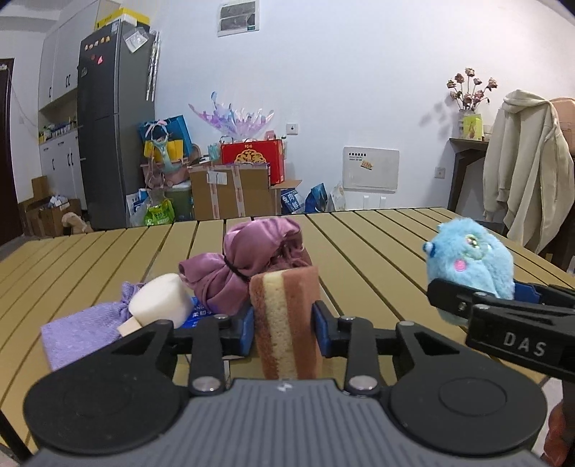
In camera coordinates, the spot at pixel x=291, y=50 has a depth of 67.1 inches.
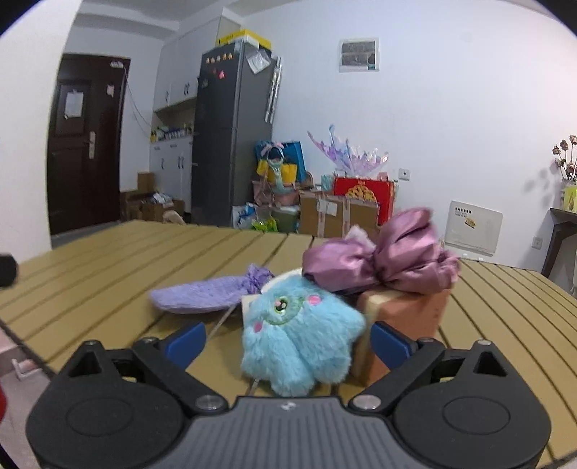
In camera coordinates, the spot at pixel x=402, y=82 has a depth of 64.9 inches.
